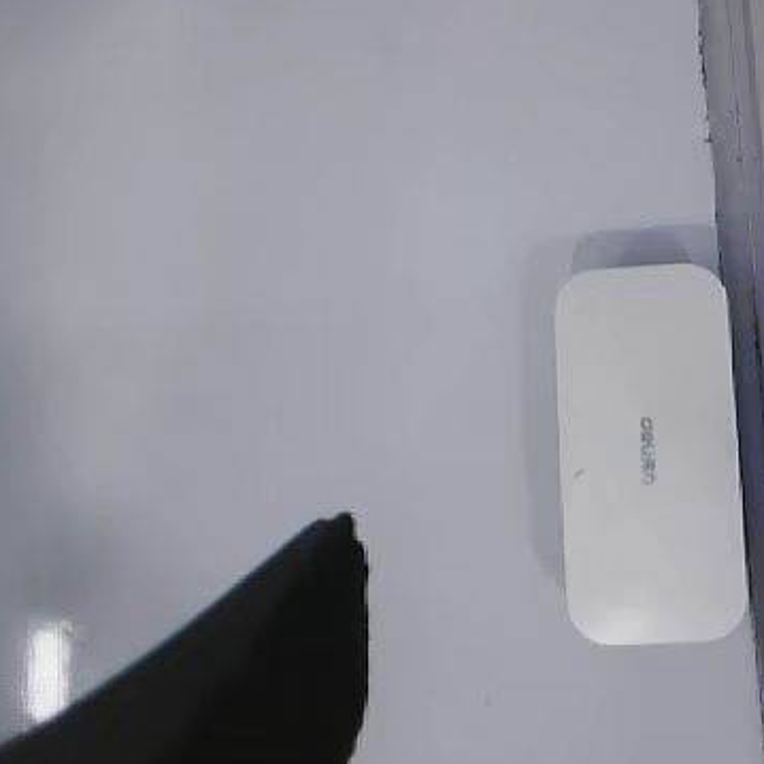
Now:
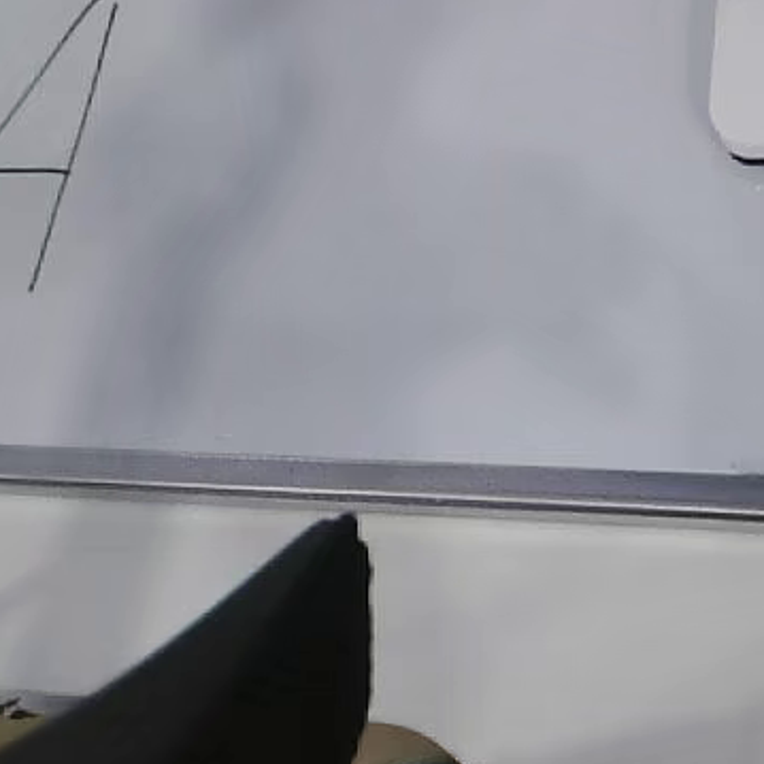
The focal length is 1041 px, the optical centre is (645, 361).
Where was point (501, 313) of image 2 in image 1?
out of view
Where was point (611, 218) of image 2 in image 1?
[479, 705]
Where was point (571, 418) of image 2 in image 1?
out of view
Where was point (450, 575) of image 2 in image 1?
out of view
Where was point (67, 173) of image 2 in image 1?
out of view
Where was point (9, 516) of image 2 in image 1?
out of view
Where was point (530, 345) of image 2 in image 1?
out of view
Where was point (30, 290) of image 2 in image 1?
out of view
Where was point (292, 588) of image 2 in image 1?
on the gripper
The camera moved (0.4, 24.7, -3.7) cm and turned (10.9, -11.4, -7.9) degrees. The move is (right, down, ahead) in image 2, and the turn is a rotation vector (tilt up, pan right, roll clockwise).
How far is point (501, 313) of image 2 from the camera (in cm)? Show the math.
Match in image 1: out of view, so can't triangulate
Estimated depth: about 39.2 cm
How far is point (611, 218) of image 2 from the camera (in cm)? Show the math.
Match in image 1: (479, 705)
Lens distortion: small
With the camera's turn undone = (479, 705) rotated by (-10.9, 11.4, 7.9) degrees = (619, 920)
Parallax in y = 920 - 218 = 702 px
Pixels from centre = 920 - 361 = 559 px
Depth = (focal length * move down - pixels from centre * move ahead) / parallax = (1041 * 24.7 - 559 * (-3.7)) / 702 = (25712.7 - (-2068.3)) / 702 = 27781 / 702 = 39.6 cm
